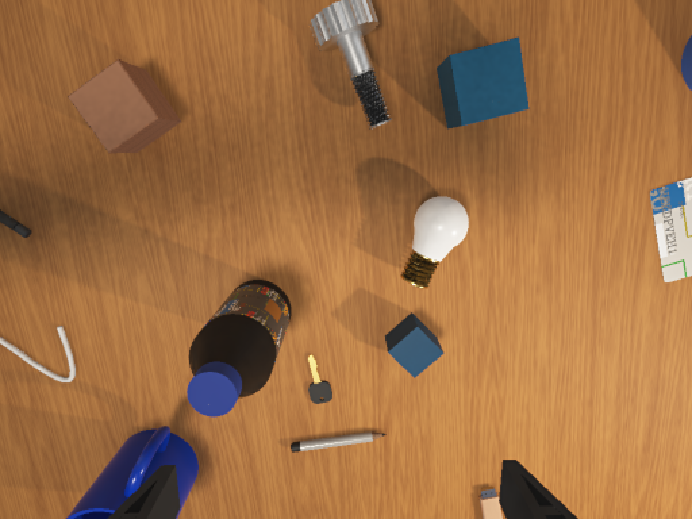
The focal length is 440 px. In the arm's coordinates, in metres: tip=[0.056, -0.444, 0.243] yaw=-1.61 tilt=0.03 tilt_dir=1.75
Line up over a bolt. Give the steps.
Bolt: at (348, 35)
Going straight down, the gripper lands at: (346, 256)
Gap right in the image: about 0.001 m
Gap up in the image: about 0.170 m
Image right, in the arm's axes = (cos(yaw), sin(yaw)) = (cos(-1.61), sin(-1.61)) = (-0.039, -0.999)
Image up, in the arm's axes = (-sin(yaw), cos(yaw)) = (0.999, -0.039)
Move = gap right * image right + gap up * image up = 0.001 * (-0.039, -0.999) + 0.170 * (0.999, -0.039) = (0.170, -0.008) m
Target = tip + move = (0.056, -0.444) + (0.170, -0.008) = (0.226, -0.452) m
Length of the move = sqrt(0.170^2 + (-0.008)^2) = 0.170 m
Lined up to begin with (within 0.02 m)? 0.170 >= 0.02, so no
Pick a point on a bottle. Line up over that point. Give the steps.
Bottle: at (238, 348)
Going straight down, the gripper lands at: (346, 256)
Gap right in the image: about -0.070 m
Gap up in the image: about -0.033 m
Image right, in the arm's axes = (cos(yaw), sin(yaw)) = (cos(-1.61), sin(-1.61)) = (-0.039, -0.999)
Image up, in the arm's axes = (-sin(yaw), cos(yaw)) = (0.999, -0.039)
Move = gap right * image right + gap up * image up = -0.070 * (-0.039, -0.999) + (-0.033) * (0.999, -0.039) = (-0.030, 0.071) m
Target = tip + move = (0.056, -0.444) + (-0.030, 0.071) = (0.026, -0.373) m
Length of the move = sqrt((-0.030)^2 + 0.071^2) = 0.077 m
Lined up to begin with (within 0.02 m)? 0.077 >= 0.02, so no
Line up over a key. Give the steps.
Key: at (318, 385)
Going straight down, the gripper lands at: (346, 256)
Gap right in the image: about -0.027 m
Gap up in the image: about -0.124 m
Image right, in the arm's axes = (cos(yaw), sin(yaw)) = (cos(-1.61), sin(-1.61)) = (-0.039, -0.999)
Image up, in the arm's axes = (-sin(yaw), cos(yaw)) = (0.999, -0.039)
Move = gap right * image right + gap up * image up = -0.027 * (-0.039, -0.999) + (-0.124) * (0.999, -0.039) = (-0.123, 0.032) m
Target = tip + move = (0.056, -0.444) + (-0.123, 0.032) = (-0.067, -0.412) m
Length of the move = sqrt((-0.123)^2 + 0.032^2) = 0.127 m
Lined up to begin with (within 0.02 m)? 0.127 >= 0.02, so no
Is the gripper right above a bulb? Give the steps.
Bulb: at (434, 238)
Going straight down, the gripper lands at: (346, 256)
Gap right in the image: about 0.068 m
Gap up in the image: about 0.025 m
Image right, in the arm's axes = (cos(yaw), sin(yaw)) = (cos(-1.61), sin(-1.61)) = (-0.039, -0.999)
Image up, in the arm's axes = (-sin(yaw), cos(yaw)) = (0.999, -0.039)
Move = gap right * image right + gap up * image up = 0.068 * (-0.039, -0.999) + 0.025 * (0.999, -0.039) = (0.022, -0.069) m
Target = tip + move = (0.056, -0.444) + (0.022, -0.069) = (0.078, -0.513) m
Length of the move = sqrt(0.022^2 + (-0.069)^2) = 0.072 m
Lined up (within 0.02 m)? 0.072 >= 0.02, so no
